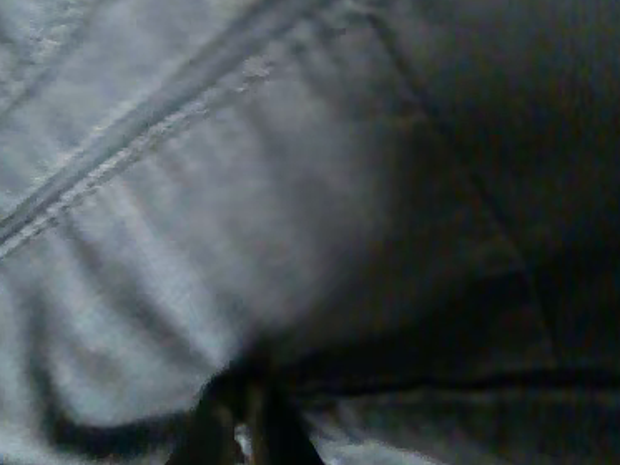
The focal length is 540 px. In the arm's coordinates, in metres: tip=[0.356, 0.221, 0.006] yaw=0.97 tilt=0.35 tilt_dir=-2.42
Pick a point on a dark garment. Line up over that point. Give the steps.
Dark garment: pixel (240, 220)
Where the gripper would land: (261, 371)
Offset right in the image ≈ -0.005 m
Offset up in the image ≈ 0.032 m
Image right, in the arm's axes = (cos(yaw), sin(yaw)) = (cos(0.97), sin(0.97)) = (0.565, 0.825)
Image up, in the arm's axes = (-sin(yaw), cos(yaw)) = (-0.825, 0.565)
Move = offset right × image right + offset up × image up = -0.005 × (0.565, 0.825) + 0.032 × (-0.825, 0.565) = (-0.029, 0.014) m
Target = tip + move = (0.356, 0.221) + (-0.029, 0.014) = (0.327, 0.235) m
Distance to move = √((-0.029)² + 0.014²) = 0.032 m
Lined up before the move (within 0.02 m)? 0.032 ≥ 0.02, so no
